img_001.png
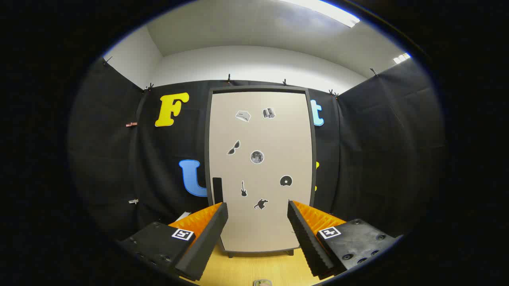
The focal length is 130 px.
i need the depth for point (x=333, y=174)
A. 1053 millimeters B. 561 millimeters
A. 1053 millimeters
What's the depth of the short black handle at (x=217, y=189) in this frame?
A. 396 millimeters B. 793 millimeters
A. 396 millimeters
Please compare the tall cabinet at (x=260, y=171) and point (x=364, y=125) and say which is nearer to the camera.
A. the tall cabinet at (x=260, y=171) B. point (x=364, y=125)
A. the tall cabinet at (x=260, y=171)
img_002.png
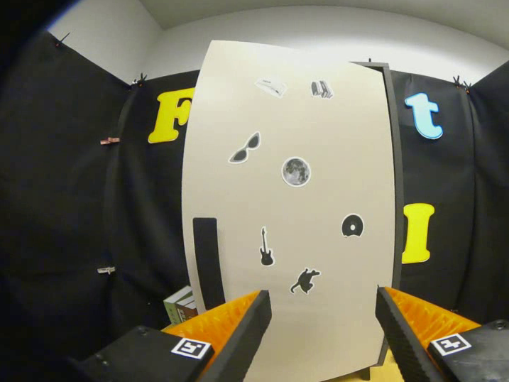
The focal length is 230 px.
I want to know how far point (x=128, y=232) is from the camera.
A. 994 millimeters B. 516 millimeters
A. 994 millimeters
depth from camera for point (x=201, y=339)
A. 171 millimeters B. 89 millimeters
B. 89 millimeters
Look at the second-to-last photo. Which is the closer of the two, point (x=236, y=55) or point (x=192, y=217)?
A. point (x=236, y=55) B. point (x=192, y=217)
B. point (x=192, y=217)
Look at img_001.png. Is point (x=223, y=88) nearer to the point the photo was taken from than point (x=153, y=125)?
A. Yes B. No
A. Yes
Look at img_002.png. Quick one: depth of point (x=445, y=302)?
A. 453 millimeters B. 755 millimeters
B. 755 millimeters
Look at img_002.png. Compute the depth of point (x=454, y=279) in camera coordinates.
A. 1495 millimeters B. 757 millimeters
B. 757 millimeters
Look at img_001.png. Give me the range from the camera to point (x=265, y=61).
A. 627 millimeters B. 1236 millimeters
B. 1236 millimeters
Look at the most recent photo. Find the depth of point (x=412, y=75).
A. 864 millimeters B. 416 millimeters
A. 864 millimeters
